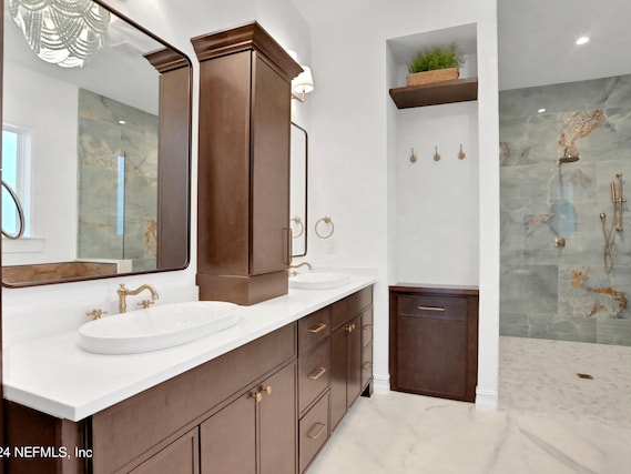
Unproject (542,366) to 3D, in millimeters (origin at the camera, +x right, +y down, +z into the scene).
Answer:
(2109, 1202, 3368)

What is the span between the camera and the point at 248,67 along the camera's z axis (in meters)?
1.78

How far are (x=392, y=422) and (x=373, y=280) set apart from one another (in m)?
0.95

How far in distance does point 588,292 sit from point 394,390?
2.79 metres

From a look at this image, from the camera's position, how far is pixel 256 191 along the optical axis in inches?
70.8

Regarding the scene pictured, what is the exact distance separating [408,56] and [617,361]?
3.48 m

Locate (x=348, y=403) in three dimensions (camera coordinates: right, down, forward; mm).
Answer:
(212, 1052, 2331)

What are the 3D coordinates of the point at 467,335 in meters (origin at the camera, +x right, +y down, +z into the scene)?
(1.10, 0.71, 2.63)

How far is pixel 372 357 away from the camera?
112 inches

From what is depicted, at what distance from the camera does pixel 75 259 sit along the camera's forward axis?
4.46 ft

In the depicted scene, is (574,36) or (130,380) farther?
(574,36)

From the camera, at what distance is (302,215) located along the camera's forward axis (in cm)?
295

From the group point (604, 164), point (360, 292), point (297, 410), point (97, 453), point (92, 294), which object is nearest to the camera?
point (97, 453)

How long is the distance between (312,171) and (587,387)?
2808 millimetres

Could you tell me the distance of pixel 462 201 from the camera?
9.98ft

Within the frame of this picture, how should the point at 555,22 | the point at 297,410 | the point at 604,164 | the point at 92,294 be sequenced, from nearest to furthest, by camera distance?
the point at 92,294
the point at 297,410
the point at 555,22
the point at 604,164

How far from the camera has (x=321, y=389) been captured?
1917mm

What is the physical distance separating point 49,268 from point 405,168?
2.69 metres

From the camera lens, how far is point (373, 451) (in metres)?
2.06

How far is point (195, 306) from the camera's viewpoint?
61.5 inches

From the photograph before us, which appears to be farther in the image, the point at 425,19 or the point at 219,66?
the point at 425,19

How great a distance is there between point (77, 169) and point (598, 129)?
4.86 m

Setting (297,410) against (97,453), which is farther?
(297,410)
